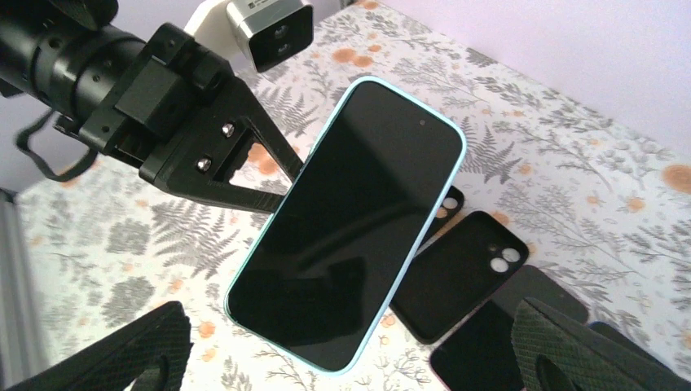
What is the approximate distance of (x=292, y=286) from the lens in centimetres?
17.2

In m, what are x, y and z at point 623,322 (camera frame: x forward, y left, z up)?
(0.319, -0.255, -0.115)

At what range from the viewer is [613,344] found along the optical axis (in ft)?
0.221

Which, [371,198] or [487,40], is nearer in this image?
[371,198]

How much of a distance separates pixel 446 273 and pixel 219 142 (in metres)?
0.276

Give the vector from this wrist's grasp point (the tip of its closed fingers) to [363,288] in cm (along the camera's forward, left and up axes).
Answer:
(8.1, -0.6, -1.2)

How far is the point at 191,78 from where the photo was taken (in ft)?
0.520

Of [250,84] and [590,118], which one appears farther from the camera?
[250,84]

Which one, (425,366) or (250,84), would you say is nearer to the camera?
(425,366)

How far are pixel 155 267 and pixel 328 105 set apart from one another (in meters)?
0.330

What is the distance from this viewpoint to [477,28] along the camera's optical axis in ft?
1.767

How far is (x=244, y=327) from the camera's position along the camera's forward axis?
16.7 centimetres

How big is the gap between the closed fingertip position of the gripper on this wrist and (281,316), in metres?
0.085

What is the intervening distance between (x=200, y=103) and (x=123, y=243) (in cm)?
37.9

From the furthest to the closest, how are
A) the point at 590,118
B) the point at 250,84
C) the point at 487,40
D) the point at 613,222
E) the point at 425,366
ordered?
the point at 250,84, the point at 487,40, the point at 590,118, the point at 613,222, the point at 425,366

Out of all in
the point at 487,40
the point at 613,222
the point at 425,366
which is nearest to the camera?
the point at 425,366

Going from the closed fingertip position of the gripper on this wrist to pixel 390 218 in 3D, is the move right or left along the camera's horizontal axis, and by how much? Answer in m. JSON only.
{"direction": "right", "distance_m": 0.021}

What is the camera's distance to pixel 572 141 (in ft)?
1.434

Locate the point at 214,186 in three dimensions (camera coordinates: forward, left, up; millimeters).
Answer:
(171, 65, 6)

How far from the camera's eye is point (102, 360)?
0.212 feet

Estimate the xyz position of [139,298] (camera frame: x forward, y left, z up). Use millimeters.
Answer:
(410, 245, -118)

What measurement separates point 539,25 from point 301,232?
46.2 cm

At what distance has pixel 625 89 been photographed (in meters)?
0.414

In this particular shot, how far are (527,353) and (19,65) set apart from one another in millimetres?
246

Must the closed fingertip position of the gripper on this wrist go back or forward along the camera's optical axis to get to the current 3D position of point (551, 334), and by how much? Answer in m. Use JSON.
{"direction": "back", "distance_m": 0.019}

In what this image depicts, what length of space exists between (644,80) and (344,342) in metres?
0.454

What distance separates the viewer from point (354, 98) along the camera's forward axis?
0.191 meters
